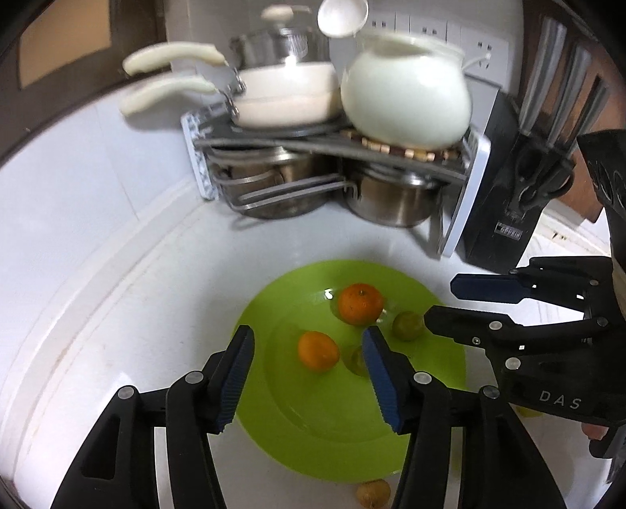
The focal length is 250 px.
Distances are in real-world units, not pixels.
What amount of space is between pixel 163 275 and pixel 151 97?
0.242m

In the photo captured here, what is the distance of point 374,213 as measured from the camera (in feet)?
1.113

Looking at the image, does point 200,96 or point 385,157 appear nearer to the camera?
point 385,157

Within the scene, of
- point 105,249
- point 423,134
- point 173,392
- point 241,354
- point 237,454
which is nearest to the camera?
point 173,392

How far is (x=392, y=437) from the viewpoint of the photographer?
0.148 metres

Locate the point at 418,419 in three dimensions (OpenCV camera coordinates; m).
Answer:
(0.034, 0.051, 0.060)

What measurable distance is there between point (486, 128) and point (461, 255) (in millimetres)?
191

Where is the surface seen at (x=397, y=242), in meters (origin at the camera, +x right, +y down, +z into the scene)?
(0.117, -0.018, 0.327)

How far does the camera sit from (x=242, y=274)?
0.292 m

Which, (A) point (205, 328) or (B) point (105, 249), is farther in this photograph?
(B) point (105, 249)

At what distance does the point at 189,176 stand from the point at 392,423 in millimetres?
442

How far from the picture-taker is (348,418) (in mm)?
168

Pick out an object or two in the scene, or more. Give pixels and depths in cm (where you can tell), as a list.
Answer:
- round white jug [407, 100]: 18.7 cm
- white tiled wall [71, 188]

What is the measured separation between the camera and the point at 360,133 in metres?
0.260

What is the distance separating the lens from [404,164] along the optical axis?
0.234 m

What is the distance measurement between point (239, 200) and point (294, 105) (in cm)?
13.7

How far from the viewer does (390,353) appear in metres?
0.093

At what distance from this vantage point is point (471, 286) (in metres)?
0.141
